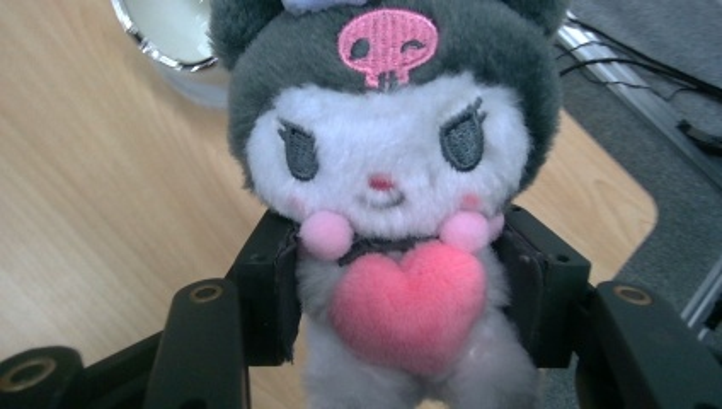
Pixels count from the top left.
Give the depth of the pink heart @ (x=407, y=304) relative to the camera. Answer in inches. 2.7
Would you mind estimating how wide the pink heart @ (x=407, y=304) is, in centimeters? 2.6
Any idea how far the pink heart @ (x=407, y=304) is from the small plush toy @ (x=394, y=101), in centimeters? 3.8
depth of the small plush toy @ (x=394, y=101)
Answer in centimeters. 7.1
